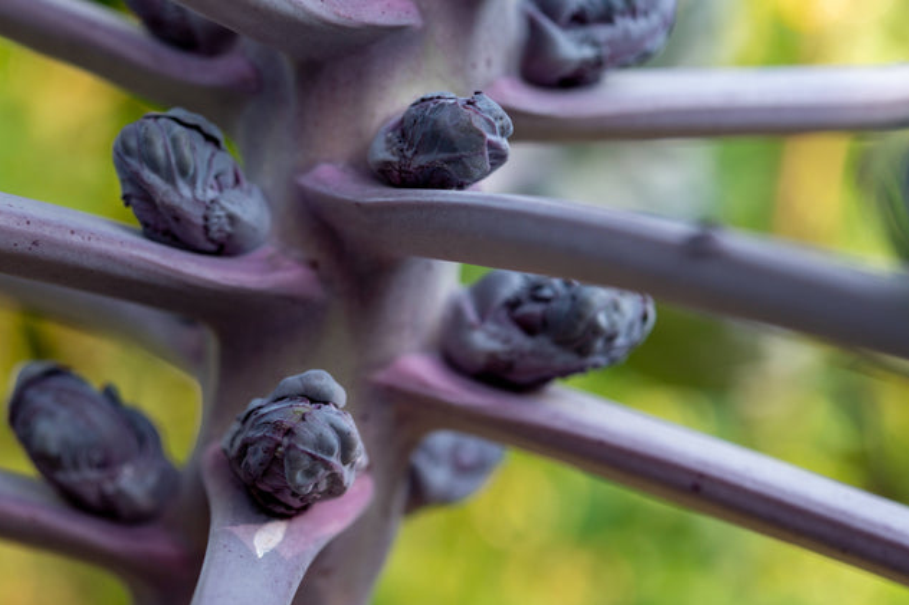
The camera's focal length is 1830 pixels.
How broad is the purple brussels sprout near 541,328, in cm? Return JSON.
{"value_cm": 1.6}
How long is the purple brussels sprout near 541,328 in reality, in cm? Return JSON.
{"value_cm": 3.1}
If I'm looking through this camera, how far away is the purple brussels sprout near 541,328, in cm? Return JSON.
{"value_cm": 27.0}
